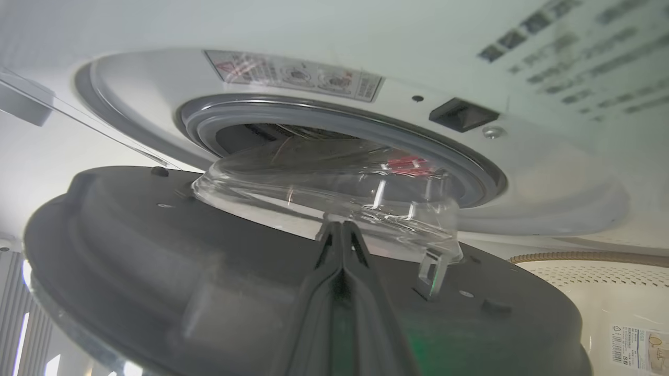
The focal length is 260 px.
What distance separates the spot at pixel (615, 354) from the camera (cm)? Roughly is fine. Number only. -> 37
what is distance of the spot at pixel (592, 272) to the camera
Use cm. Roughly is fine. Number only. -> 34
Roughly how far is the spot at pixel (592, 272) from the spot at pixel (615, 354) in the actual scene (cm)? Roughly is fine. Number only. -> 16
